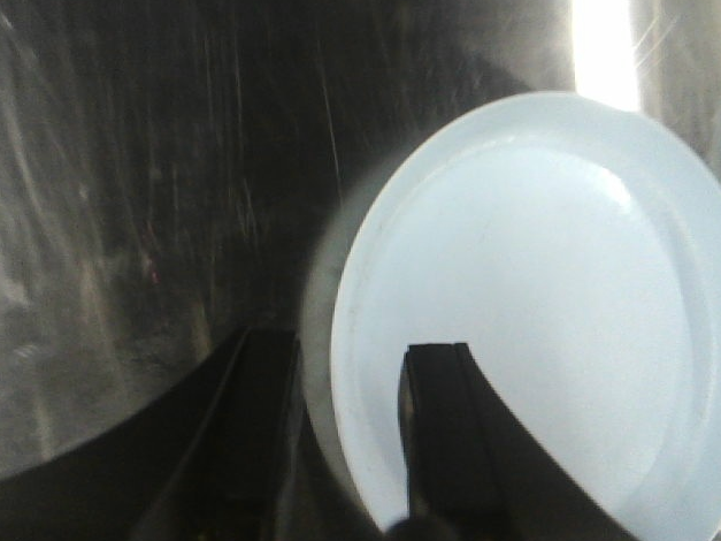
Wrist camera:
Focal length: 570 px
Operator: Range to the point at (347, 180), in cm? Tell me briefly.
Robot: About 20 centimeters from the camera.
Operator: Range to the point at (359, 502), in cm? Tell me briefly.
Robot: About 19 centimeters from the camera.
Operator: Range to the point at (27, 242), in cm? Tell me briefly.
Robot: About 16 centimeters from the camera.
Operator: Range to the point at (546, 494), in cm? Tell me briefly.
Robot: About 7 centimeters from the camera.
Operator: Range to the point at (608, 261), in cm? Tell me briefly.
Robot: About 23 centimeters from the camera.
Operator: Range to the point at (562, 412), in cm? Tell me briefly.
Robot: About 22 centimeters from the camera.
